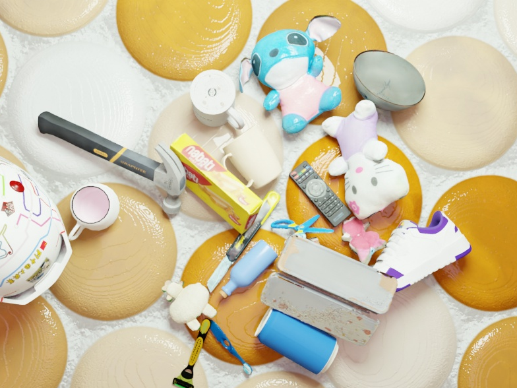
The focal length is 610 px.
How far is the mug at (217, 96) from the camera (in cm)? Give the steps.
Opposite edges: (217, 69), (217, 127)
Real size parallel to the image plane ≈ 10.9 cm
Apparent size = 127 - 69 = 58 px
Distance from the camera = focal length * real size / apparent size = 610 * 10.9 / 58 = 114.6 cm
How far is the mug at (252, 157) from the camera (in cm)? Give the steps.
Opposite edges: (232, 138), (277, 178)
Real size parallel to the image plane ≈ 11.4 cm
Apparent size = sqrt((277 - 232)^2 + (178 - 138)^2) = 60 px
Distance from the camera = focal length * real size / apparent size = 610 * 11.4 / 60 = 115.9 cm
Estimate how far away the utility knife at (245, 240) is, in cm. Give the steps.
Opposite edges: (277, 192), (208, 288)
Real size parallel to the image plane ≈ 23.1 cm
Apparent size = sqrt((277 - 208)^2 + (288 - 192)^2) = 118 px
Distance from the camera = focal length * real size / apparent size = 610 * 23.1 / 118 = 119.4 cm
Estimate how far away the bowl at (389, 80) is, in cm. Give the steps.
Opposite edges: (354, 80), (424, 80)
Real size parallel to the image plane ≈ 13.6 cm
Apparent size = 424 - 354 = 70 px
Distance from the camera = focal length * real size / apparent size = 610 * 13.6 / 70 = 118.5 cm
